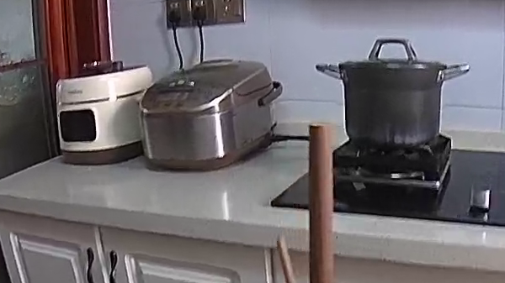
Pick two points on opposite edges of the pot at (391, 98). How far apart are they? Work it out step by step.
True size ≈ 25.4 cm
Edge pixels: (316, 65), (440, 114)
Apparent size = √((440 − 316)² + (114 − 65)²) = 133 px
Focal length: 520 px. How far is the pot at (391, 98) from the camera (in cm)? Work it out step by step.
Depth = focal length × true size / apparent size = 520 × 25.4 / 133 = 99.3 cm
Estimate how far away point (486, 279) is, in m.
0.75
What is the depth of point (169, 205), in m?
0.92
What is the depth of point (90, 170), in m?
1.17
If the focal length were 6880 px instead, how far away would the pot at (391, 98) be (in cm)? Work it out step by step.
Depth = focal length × true size / apparent size = 6880 × 25.4 / 133 = 1313.9 cm
